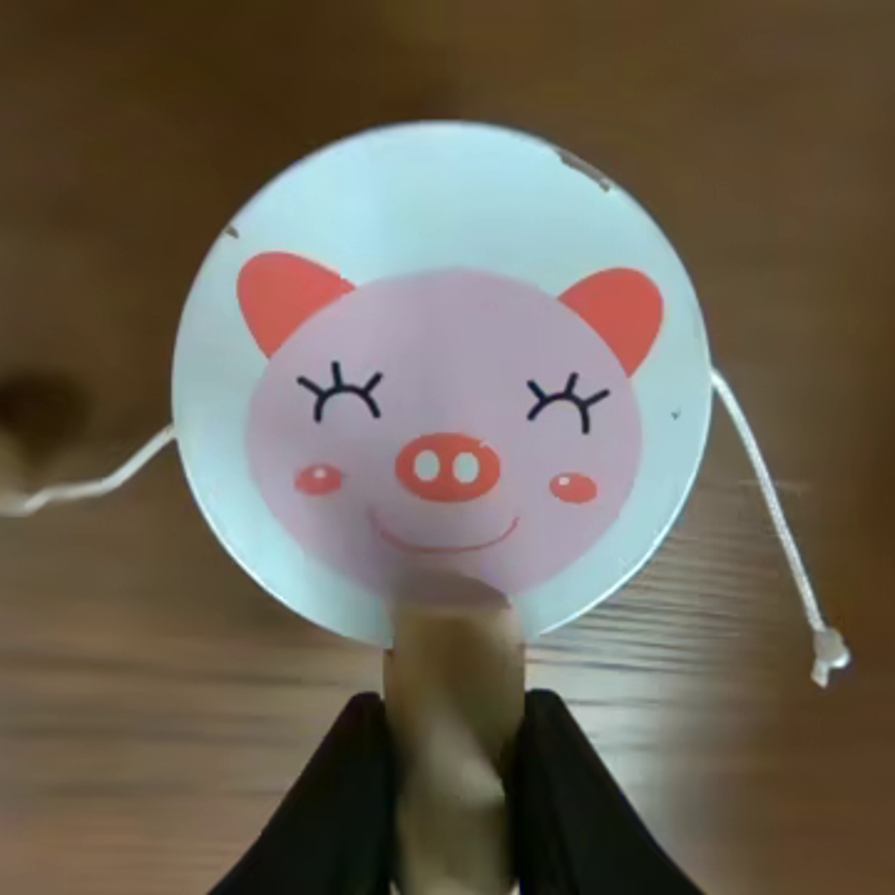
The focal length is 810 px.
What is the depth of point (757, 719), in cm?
14.2
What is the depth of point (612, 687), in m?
0.13
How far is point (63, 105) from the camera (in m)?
0.09
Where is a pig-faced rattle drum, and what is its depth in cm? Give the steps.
Pixel: (446, 381)
Opposite edges: (368, 641), (414, 126)
Size in pixels = √((414 − 368)² + (641 − 126)²) = 517 px
Physical size ≈ 4.6 cm
Distance from the camera = focal length × physical size ÷ size in pixels = 810 × 4.6 ÷ 517 = 7.2 cm
